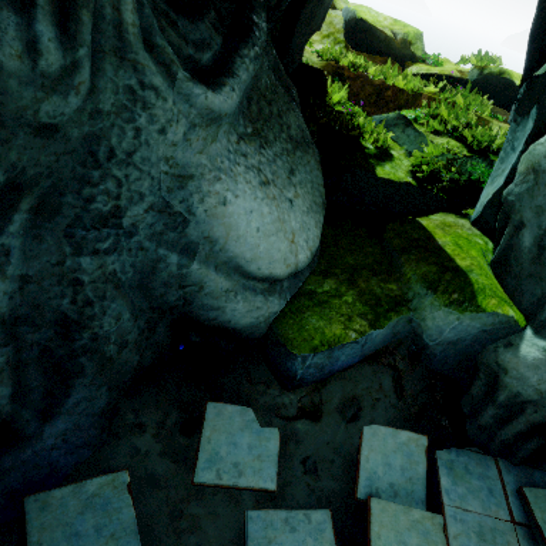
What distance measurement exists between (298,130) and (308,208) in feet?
3.36

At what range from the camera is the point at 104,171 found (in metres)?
3.53

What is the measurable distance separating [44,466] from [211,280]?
6.77 ft

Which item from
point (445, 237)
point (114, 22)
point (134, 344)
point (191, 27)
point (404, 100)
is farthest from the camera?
point (404, 100)

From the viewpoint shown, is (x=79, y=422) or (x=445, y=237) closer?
(x=79, y=422)

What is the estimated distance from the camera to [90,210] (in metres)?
3.59

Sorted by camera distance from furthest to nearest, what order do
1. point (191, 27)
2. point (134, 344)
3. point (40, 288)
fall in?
1. point (134, 344)
2. point (191, 27)
3. point (40, 288)

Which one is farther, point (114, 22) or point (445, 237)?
point (445, 237)

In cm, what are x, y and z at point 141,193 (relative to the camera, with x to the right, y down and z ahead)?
(-100, -61, 372)

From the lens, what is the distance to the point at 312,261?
5.28 meters

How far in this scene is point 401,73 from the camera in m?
11.3

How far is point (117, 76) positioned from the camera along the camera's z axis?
325 centimetres

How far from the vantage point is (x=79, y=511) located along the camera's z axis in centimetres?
384

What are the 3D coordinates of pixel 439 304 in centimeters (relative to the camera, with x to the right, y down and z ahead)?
(183, 34, 478)

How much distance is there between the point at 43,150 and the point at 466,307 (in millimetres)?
4036

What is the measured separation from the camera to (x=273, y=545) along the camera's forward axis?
3.99 m

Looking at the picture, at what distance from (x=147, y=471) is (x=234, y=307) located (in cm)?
168

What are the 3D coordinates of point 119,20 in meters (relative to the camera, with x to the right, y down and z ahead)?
(-0.97, -1.62, 3.14)

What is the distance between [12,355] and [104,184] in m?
1.45

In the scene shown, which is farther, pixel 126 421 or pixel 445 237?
pixel 445 237

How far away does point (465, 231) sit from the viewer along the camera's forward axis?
6.15 metres

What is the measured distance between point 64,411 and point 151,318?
103cm

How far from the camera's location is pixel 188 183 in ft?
12.6
